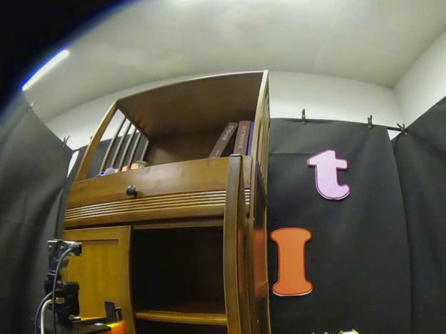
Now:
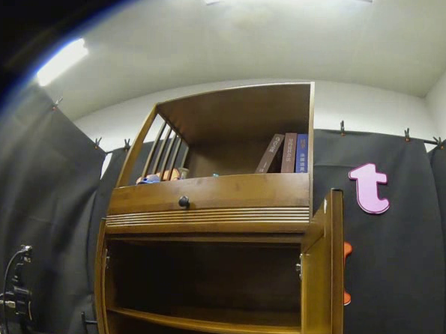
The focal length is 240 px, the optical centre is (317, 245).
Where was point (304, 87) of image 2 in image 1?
[258, 75]
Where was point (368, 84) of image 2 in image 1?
[335, 74]
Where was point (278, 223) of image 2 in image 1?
[218, 207]
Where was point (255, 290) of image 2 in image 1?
[212, 281]
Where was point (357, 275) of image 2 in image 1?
[318, 262]
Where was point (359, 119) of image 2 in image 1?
[324, 109]
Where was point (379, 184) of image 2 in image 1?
[339, 170]
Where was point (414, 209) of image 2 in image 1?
[375, 194]
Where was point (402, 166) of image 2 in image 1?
[363, 152]
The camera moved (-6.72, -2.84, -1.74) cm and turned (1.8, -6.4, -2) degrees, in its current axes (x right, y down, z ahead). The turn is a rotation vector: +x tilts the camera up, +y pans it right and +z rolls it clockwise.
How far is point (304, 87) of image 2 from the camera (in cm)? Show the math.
In image 1: (258, 75)
Lens distortion: too large to triangulate
Depth ~ 67.5 cm
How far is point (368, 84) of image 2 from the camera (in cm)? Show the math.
In image 1: (335, 74)
Lens distortion: too large to triangulate
Depth ~ 206.4 cm
